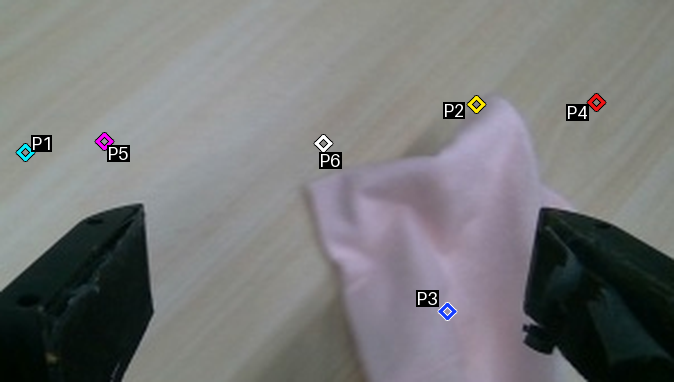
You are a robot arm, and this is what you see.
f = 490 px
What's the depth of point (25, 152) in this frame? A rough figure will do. 17 centimeters.
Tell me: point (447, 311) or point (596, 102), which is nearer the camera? Point (447, 311).
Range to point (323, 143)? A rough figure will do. 19 centimeters.
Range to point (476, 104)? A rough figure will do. 21 centimeters.
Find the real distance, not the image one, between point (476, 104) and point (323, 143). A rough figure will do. 7 centimeters.
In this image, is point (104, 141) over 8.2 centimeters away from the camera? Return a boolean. True
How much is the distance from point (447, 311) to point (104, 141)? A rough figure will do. 14 centimeters.
